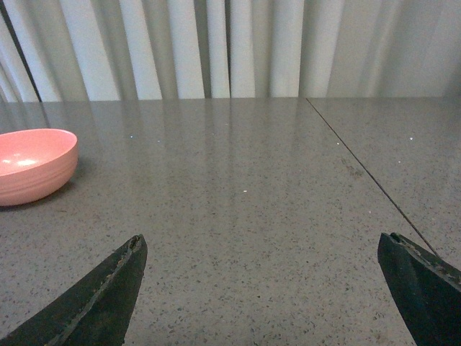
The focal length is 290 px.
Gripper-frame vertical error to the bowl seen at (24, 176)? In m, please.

It's 0.071 metres down.

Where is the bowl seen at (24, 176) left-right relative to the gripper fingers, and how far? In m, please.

Best guess: 0.213 metres to the left.

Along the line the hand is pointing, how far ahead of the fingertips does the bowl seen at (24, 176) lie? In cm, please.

16.8 centimetres along the approach axis.

